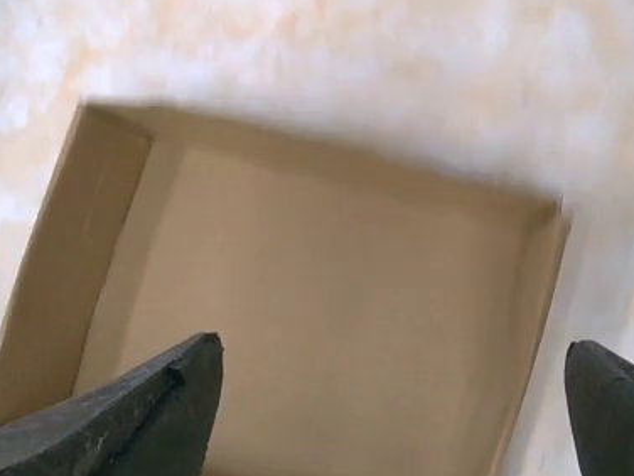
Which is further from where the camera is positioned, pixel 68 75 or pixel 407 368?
pixel 68 75

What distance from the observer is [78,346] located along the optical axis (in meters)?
0.414

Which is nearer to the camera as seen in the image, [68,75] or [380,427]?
[380,427]

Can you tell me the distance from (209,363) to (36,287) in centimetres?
26.2

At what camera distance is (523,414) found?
0.324 metres

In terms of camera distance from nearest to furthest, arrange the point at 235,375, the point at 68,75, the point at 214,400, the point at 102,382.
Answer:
1. the point at 214,400
2. the point at 235,375
3. the point at 102,382
4. the point at 68,75

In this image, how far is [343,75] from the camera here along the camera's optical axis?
391 mm

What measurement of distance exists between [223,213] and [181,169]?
4.1 centimetres

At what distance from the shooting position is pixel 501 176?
0.348 meters

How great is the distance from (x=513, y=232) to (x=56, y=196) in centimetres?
24.2

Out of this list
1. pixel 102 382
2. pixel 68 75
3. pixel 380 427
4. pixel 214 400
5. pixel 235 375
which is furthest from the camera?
pixel 68 75

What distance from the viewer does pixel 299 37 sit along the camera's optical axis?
0.405 meters

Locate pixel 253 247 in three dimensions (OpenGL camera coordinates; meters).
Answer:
(-0.035, -0.006, -0.392)

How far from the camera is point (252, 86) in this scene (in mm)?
410

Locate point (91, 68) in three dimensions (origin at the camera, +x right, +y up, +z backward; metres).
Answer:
(-0.144, 0.109, -0.452)

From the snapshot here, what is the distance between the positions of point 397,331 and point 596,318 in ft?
0.342

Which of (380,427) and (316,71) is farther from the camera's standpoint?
(316,71)

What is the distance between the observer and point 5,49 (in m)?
0.479

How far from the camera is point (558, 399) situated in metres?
0.319

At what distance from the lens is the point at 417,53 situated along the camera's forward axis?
37.7 centimetres

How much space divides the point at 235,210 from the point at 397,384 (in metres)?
0.140

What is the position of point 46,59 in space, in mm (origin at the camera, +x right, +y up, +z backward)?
(-177, 117, -466)

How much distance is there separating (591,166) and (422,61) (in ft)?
0.367
